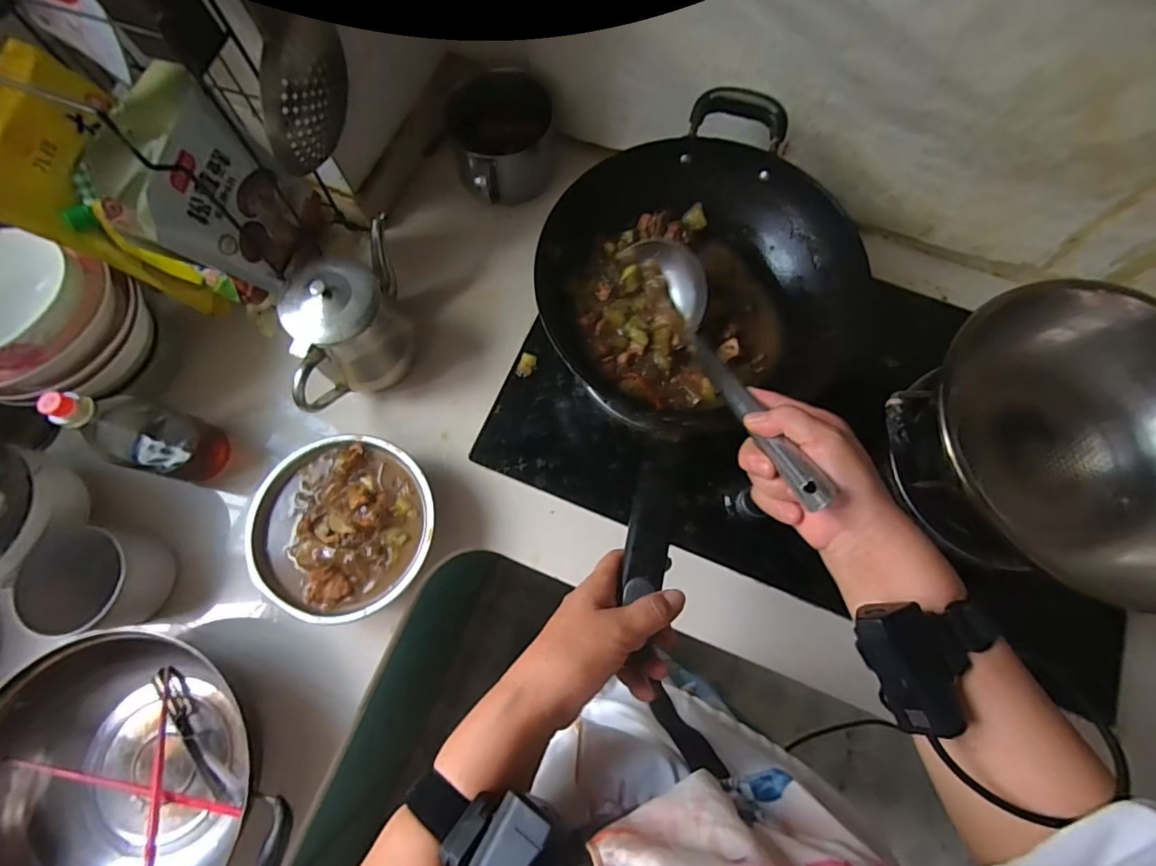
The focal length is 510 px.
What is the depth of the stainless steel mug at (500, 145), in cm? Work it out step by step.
Edge pixels: (500, 68), (500, 205)
Actual size ≈ 17.8 cm
Size in pixels = 205 − 68 = 137 px
Depth = focal length × actual size ÷ size in pixels = 510 × 17.8 ÷ 137 = 66.3 cm
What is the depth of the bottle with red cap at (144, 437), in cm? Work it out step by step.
Edge pixels: (35, 406), (229, 461)
Actual size ≈ 20.5 cm
Size in pixels = √((229 − 35)² + (461 − 406)²) = 202 px
Depth = focal length × actual size ÷ size in pixels = 510 × 20.5 ÷ 202 = 51.8 cm
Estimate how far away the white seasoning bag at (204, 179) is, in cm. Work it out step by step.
Edge pixels: (109, 109), (292, 272)
Actual size ≈ 24.4 cm
Size in pixels = √((292 − 109)² + (272 − 109)²) = 245 px
Depth = focal length × actual size ÷ size in pixels = 510 × 24.4 ÷ 245 = 50.8 cm
